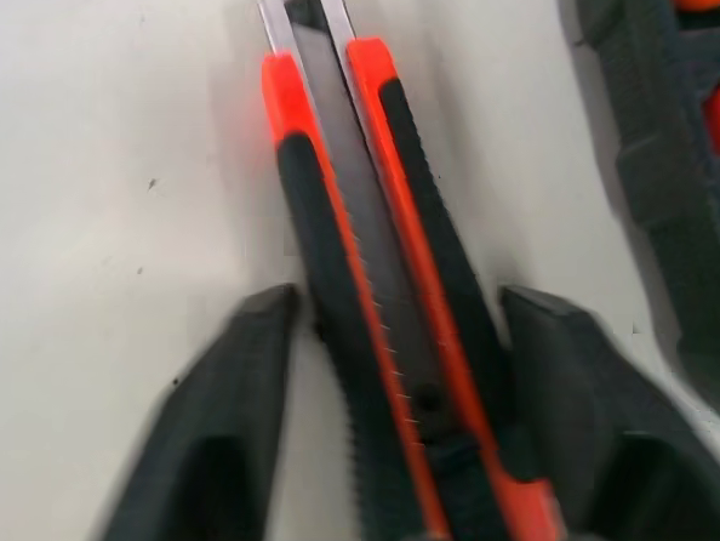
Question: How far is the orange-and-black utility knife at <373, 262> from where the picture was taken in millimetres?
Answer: 98 mm

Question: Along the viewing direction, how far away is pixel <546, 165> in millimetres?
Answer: 107 mm

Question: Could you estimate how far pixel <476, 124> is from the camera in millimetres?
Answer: 107 mm

